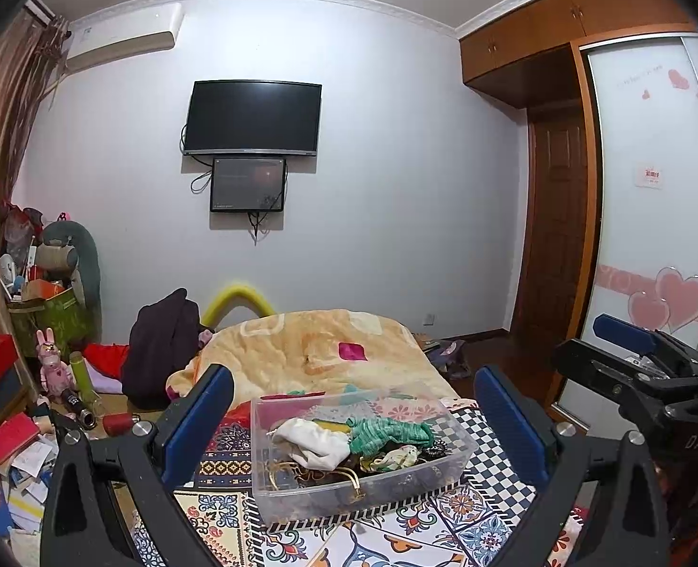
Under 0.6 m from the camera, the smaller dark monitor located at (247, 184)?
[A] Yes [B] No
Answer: [B]
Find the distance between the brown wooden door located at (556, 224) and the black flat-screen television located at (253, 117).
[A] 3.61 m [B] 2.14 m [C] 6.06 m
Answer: [B]
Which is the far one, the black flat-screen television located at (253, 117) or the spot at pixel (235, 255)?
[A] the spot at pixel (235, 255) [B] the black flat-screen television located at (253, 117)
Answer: [A]
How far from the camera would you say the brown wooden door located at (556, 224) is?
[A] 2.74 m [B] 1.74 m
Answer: [B]
